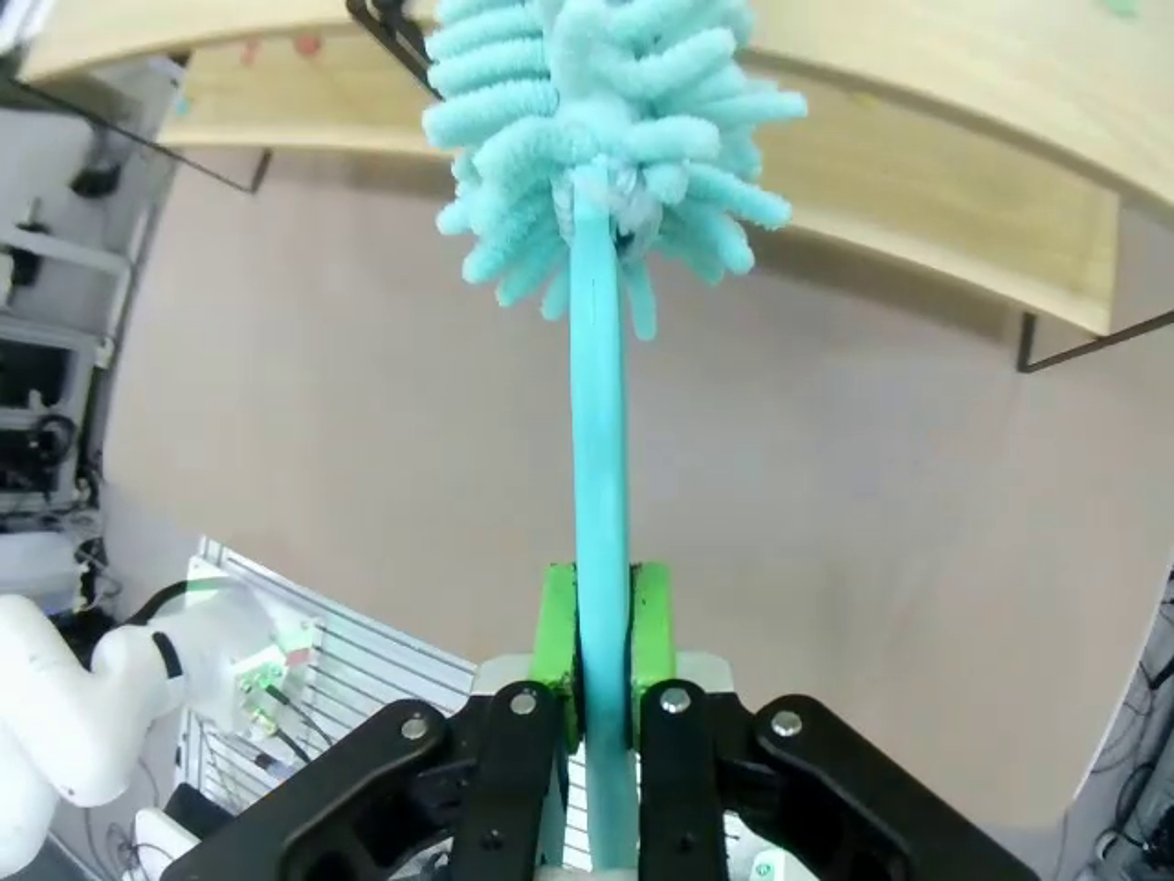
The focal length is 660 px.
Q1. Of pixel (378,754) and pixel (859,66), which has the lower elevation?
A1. Pixel (859,66) is lower.

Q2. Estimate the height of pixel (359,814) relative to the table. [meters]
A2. Its height is 0.478 metres.

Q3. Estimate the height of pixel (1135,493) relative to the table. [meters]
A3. It's 0.000 metres up.

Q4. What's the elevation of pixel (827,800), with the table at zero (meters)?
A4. It's 0.464 metres up.

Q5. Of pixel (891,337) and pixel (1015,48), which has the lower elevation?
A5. It's pixel (891,337).

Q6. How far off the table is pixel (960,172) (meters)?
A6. Its height is 0.159 metres.

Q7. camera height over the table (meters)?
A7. It's 0.552 metres up.

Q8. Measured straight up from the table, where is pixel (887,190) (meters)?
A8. Its height is 0.159 metres.

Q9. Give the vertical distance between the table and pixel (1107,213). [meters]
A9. It's 0.161 metres up.

